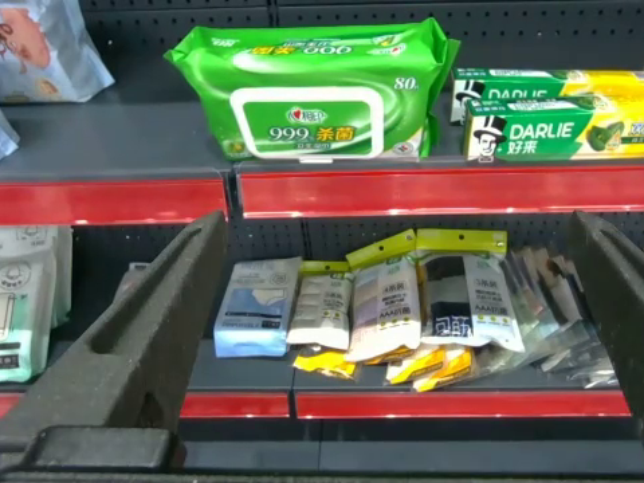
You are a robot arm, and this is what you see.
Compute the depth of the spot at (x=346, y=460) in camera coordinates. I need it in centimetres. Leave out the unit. 98.3
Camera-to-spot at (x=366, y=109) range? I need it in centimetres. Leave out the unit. 32.2
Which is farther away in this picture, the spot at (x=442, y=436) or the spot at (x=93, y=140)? spot at (x=442, y=436)
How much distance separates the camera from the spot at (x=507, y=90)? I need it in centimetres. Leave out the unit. 38.4
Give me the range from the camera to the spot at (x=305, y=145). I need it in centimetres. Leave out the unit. 36.0
